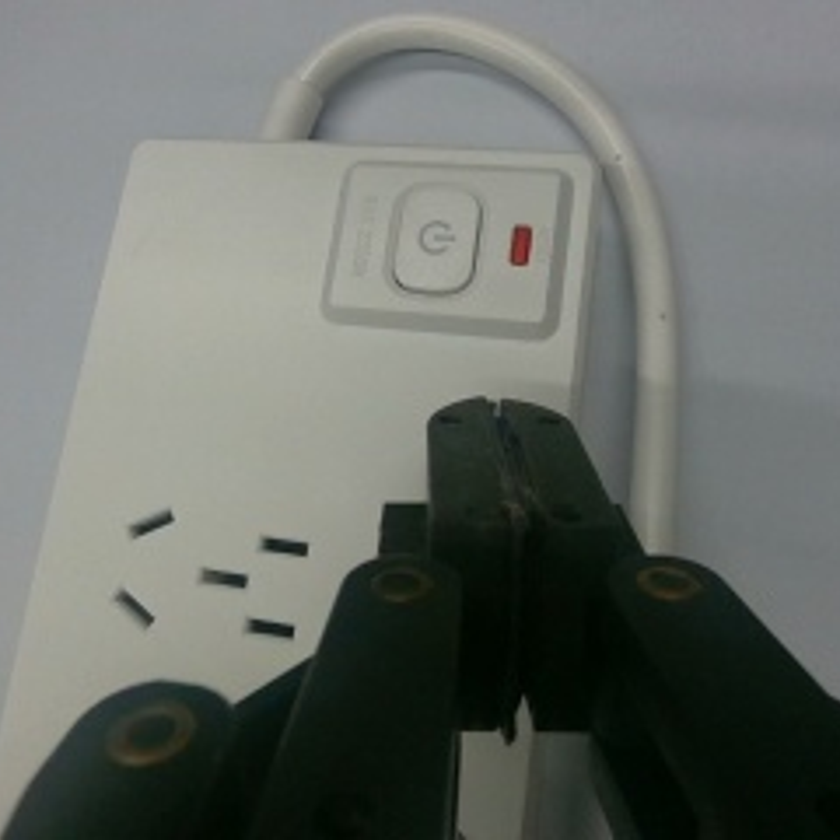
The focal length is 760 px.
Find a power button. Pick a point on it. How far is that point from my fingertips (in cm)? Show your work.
Where the fingertips would meet: at (485, 477), depth ≈ 11.2 cm
Power button: at (439, 218), depth ≈ 12.3 cm
Forward = object depth - fingertip depth = 12.3 - 11.2 = 1.1 cm
Right of the fingertips ≈ -0.7 cm
Down from the fingertips ≈ -4.1 cm
Distance = sqrt(forward^2 + right^2 + down^2) = sqrt(1.1^2 + (-0.7)^2 + (-4.1)^2) = 4.3 cm
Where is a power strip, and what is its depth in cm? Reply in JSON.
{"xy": [348, 281], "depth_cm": 12.4}
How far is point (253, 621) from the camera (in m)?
0.117
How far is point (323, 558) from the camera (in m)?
0.117
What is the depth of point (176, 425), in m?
0.126
